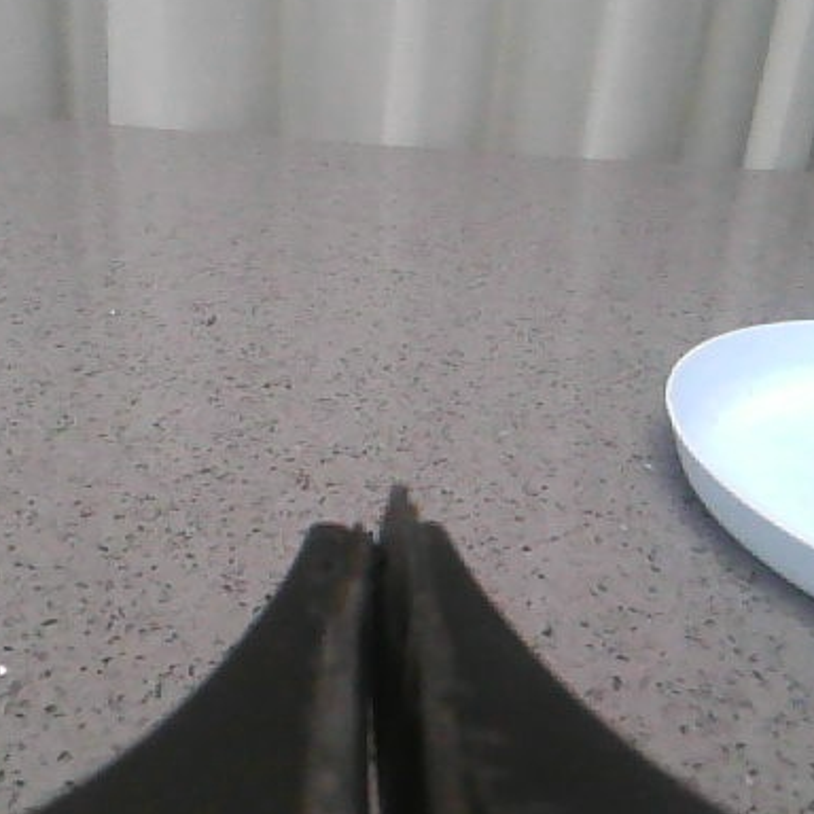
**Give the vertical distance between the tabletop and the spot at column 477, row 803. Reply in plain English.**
It's 10.1cm up.

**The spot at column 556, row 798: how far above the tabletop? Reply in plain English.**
It's 10.1cm up.

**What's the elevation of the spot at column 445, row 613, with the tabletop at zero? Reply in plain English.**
Its height is 9.4cm.

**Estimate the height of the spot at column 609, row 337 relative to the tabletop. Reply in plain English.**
It's 0.0cm up.

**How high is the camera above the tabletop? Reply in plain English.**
The camera is at 15.4cm.

